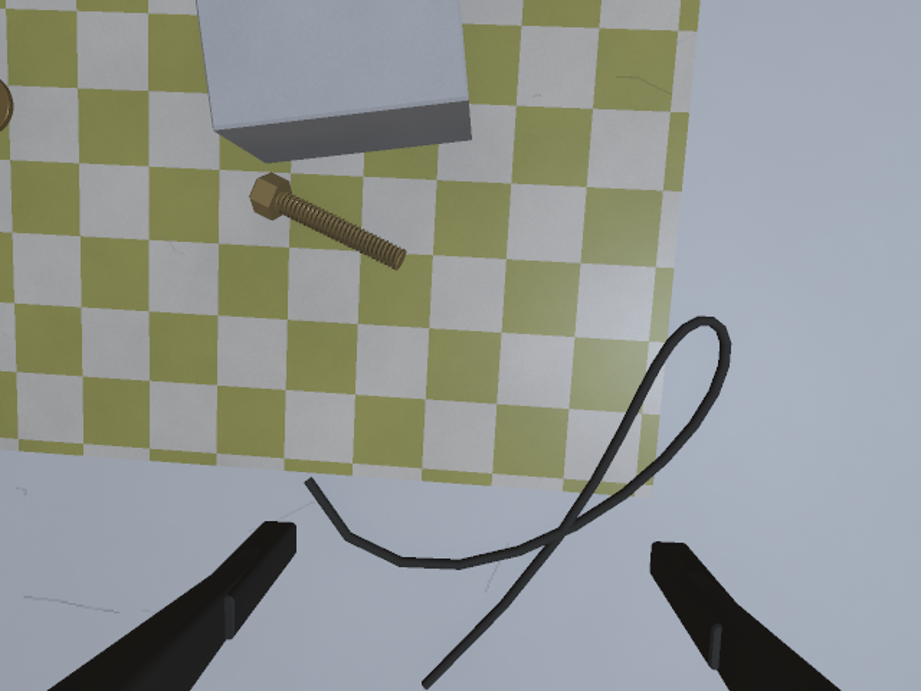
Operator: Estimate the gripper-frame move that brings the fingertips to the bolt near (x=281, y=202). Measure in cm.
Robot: 6.3 centimetres left, 10.7 centimetres up and 1.8 centimetres forward.
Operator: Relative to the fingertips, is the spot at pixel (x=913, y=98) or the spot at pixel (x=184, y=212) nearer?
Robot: The spot at pixel (x=184, y=212).
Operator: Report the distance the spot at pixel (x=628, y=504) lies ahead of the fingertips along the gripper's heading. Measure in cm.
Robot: 2.9 centimetres.
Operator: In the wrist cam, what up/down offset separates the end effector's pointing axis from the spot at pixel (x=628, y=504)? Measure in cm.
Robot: 0.3 centimetres up.
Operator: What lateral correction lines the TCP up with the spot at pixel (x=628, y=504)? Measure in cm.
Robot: 5.5 centimetres right.
